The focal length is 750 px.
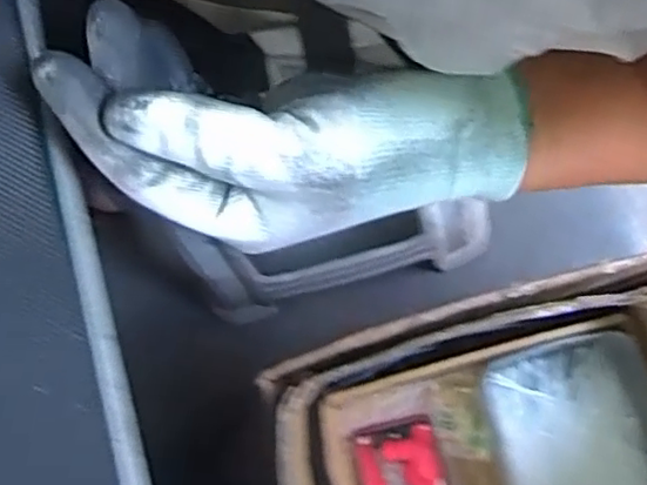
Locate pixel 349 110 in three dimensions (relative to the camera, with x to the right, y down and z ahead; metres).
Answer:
(0.009, -0.046, 0.260)

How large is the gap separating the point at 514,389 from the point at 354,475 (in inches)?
7.01

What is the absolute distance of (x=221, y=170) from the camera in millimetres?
258

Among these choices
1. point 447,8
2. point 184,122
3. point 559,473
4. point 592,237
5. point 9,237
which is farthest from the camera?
point 592,237

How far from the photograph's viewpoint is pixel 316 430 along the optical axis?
0.698 metres

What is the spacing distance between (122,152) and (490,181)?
134 millimetres

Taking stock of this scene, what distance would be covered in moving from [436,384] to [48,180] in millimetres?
522

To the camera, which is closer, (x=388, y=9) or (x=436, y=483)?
(x=388, y=9)

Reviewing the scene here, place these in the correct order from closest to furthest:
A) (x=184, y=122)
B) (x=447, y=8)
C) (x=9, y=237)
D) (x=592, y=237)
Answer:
(x=447, y=8) < (x=184, y=122) < (x=9, y=237) < (x=592, y=237)

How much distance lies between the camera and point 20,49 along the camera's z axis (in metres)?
0.297

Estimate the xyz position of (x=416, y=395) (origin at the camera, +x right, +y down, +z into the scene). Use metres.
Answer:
(0.093, 0.151, 0.749)

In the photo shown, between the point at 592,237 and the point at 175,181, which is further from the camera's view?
the point at 592,237

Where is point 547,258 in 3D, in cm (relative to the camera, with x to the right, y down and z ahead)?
(30.0, 2.2, 98.6)

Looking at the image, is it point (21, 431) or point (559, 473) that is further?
point (559, 473)

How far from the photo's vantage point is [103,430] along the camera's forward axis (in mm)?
271

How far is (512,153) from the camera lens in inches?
10.91

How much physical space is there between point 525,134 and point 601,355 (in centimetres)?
52.0

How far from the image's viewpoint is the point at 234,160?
0.835 feet

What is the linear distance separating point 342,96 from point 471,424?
1.769 feet

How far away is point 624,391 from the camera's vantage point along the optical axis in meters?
0.717

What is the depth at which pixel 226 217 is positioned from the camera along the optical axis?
275 millimetres

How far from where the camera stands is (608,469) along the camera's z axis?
0.695m

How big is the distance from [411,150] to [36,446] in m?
0.166
